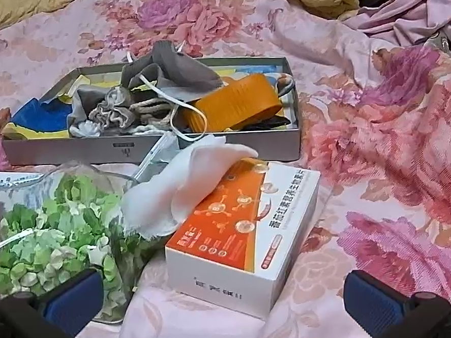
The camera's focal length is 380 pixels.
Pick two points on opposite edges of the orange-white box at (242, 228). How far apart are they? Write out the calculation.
Physical span ≈ 7.9 cm
Endpoints: (196, 207), (296, 254)
Span in pixels = √((296 - 196)² + (254 - 207)²) = 110 px
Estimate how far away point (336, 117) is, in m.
0.437
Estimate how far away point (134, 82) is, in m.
0.359
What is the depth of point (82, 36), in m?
0.702
